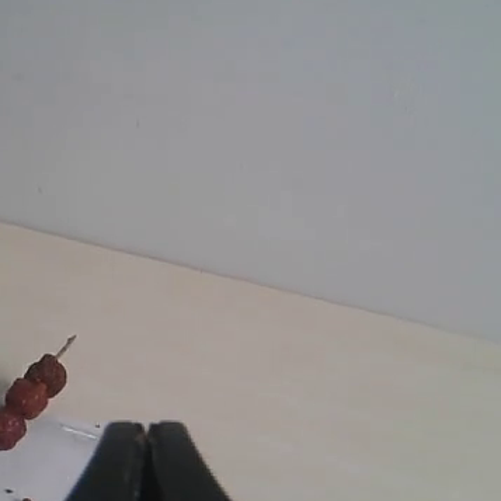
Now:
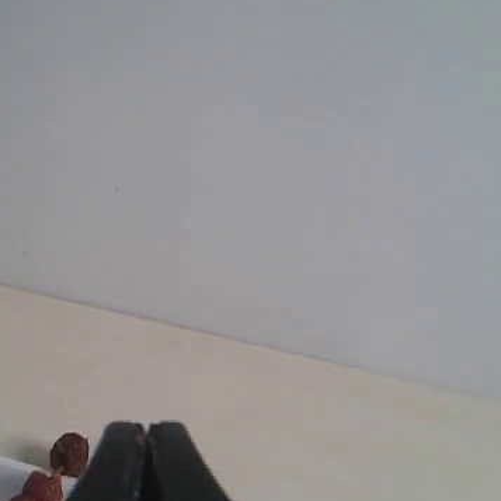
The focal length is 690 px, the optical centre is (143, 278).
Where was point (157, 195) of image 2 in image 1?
[177, 128]
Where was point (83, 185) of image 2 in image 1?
[97, 118]
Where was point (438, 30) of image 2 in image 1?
out of view
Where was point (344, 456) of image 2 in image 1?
[370, 403]
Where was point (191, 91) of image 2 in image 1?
[216, 12]
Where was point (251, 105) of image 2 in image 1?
[282, 28]
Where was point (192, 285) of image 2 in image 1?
[212, 225]
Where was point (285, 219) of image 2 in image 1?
[314, 154]
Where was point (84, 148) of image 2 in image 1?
[99, 76]
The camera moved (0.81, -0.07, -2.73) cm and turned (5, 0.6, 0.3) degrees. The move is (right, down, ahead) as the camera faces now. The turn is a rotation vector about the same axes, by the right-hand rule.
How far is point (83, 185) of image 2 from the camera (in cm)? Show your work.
Same point in image 1: (97, 118)
Lens distortion: small
With the camera's turn undone = (97, 118) rotated by (-5, -0.6, -0.3) degrees = (90, 181)
Parallax in x = 90 − 83 = 7 px, too small to triangulate
Depth by eye ≈ 59.5 cm
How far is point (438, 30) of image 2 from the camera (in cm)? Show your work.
Same point in image 1: out of view, so can't triangulate
Depth by eye ≈ 44.7 cm
